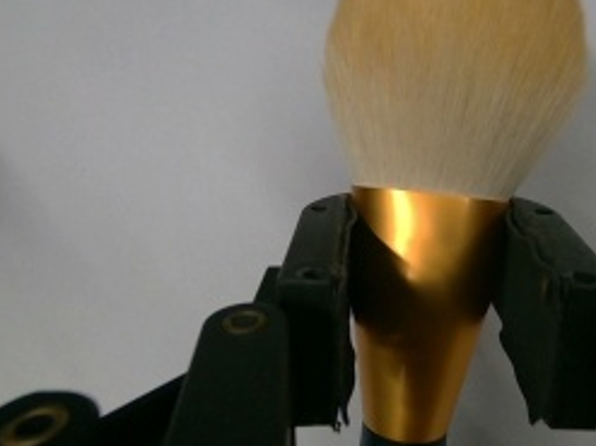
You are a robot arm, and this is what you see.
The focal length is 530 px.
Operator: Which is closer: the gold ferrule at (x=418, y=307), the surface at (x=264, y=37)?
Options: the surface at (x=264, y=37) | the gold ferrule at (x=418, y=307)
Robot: the gold ferrule at (x=418, y=307)
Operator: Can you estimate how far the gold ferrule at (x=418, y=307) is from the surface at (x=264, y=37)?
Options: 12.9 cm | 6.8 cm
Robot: 12.9 cm
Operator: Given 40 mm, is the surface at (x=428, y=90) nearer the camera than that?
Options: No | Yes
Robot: No
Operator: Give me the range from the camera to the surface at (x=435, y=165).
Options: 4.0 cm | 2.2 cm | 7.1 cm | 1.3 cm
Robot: 7.1 cm
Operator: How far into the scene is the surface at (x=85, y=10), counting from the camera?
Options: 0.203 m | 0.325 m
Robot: 0.203 m
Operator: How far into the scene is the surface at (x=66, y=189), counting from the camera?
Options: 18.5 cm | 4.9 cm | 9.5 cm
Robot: 18.5 cm
